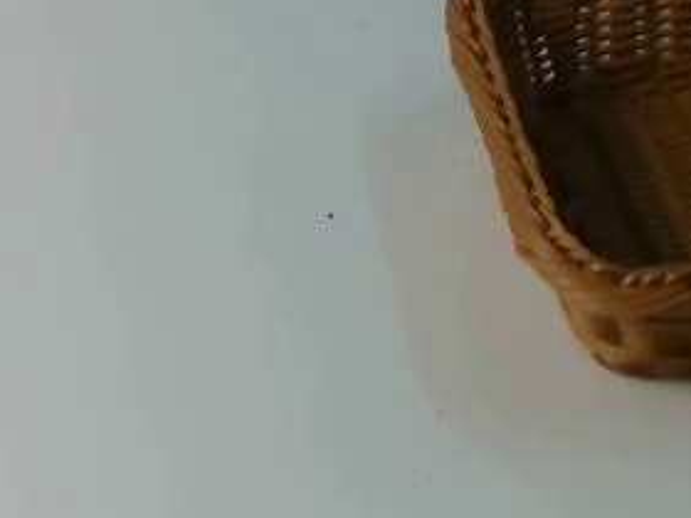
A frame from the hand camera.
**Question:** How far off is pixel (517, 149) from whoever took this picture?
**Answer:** Looks like 20.1 in.

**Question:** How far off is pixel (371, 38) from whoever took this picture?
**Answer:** Looks like 26.3 in.

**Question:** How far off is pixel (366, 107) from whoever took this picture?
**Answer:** Looks like 25.0 in.

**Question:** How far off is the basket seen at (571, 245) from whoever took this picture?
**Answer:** Looks like 18.8 in.

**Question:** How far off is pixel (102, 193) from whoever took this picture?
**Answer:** Looks like 23.9 in.

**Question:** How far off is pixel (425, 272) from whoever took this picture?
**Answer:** Looks like 22.1 in.

